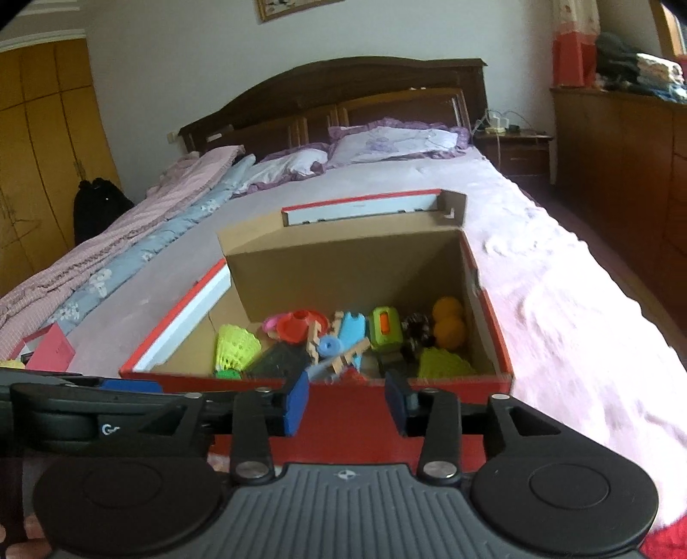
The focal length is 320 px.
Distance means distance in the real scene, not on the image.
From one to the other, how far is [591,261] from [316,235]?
0.486 metres

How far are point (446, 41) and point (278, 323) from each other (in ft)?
6.684

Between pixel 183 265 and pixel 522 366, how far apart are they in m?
0.888

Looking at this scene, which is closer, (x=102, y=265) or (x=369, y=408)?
(x=369, y=408)

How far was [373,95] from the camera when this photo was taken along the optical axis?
5.496 ft

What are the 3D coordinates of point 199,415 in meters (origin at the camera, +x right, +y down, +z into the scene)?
(-0.040, 0.031, 0.076)

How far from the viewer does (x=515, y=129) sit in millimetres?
1486

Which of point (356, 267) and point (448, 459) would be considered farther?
point (356, 267)

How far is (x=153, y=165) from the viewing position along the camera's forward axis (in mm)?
2198

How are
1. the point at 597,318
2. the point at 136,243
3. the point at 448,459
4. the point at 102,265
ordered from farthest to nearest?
the point at 136,243
the point at 102,265
the point at 597,318
the point at 448,459

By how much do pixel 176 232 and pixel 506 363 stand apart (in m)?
1.379

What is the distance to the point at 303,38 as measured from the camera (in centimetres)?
154.8

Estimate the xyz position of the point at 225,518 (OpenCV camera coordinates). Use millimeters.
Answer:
(-20, 36, 41)

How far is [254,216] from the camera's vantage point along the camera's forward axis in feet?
3.759

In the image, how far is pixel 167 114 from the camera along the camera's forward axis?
1.928 metres

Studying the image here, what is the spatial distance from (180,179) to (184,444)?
6.130ft

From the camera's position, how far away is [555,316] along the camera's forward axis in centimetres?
36.3

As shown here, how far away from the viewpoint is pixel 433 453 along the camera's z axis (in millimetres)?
62

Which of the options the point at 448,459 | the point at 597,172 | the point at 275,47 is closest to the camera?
the point at 448,459

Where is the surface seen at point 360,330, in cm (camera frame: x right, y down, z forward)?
(1.9, 4.1, 42.5)

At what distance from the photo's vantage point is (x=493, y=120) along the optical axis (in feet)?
5.040

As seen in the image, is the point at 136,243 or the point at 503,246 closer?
the point at 503,246

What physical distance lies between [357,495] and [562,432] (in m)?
0.053
